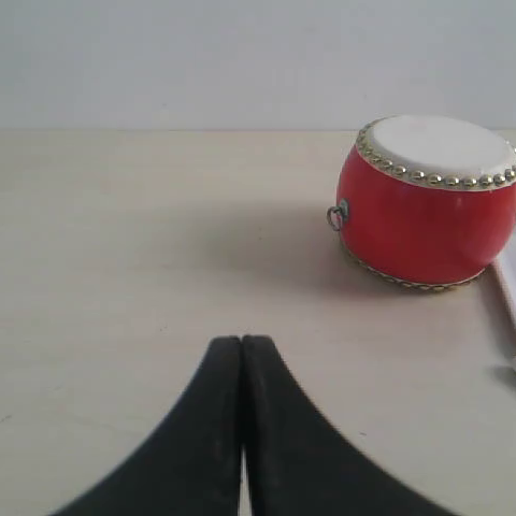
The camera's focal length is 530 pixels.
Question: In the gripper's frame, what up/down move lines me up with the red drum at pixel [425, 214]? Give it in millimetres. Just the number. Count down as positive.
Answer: +47

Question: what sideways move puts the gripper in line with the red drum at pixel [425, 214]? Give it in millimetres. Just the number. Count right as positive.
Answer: +132

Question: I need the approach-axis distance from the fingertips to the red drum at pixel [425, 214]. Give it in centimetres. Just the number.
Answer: 25.6

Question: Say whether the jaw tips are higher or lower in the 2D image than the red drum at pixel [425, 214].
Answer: lower

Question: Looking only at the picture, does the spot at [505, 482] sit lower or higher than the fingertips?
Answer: lower

